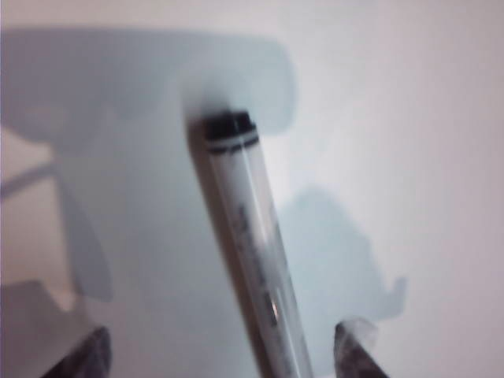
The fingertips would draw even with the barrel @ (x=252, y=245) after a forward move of 0.026 m.
